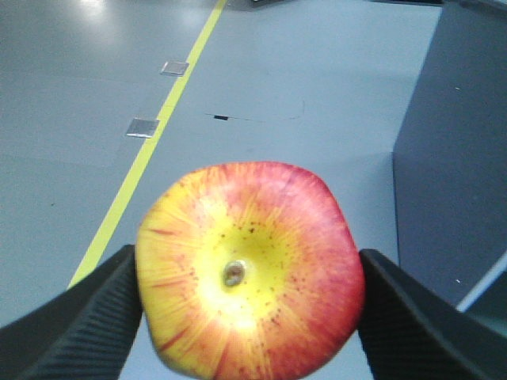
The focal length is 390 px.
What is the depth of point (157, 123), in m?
1.70
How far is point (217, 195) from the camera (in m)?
0.11
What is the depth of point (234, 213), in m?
0.10
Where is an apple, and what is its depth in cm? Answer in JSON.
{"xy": [250, 277], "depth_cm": 10.3}
